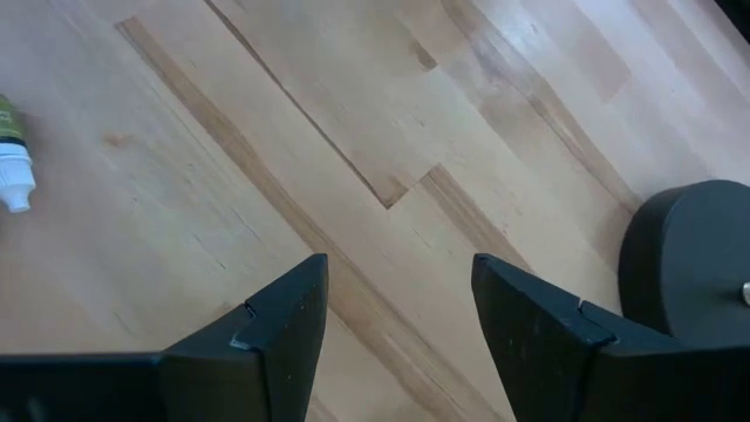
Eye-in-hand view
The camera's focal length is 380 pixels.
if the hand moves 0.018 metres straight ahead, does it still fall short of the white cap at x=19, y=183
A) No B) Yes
B)
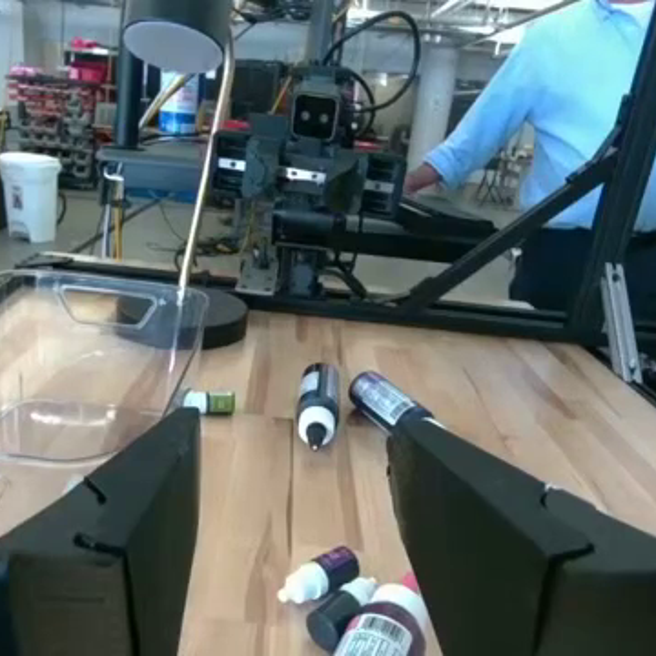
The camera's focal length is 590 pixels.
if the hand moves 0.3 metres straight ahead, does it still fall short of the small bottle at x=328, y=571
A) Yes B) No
B)
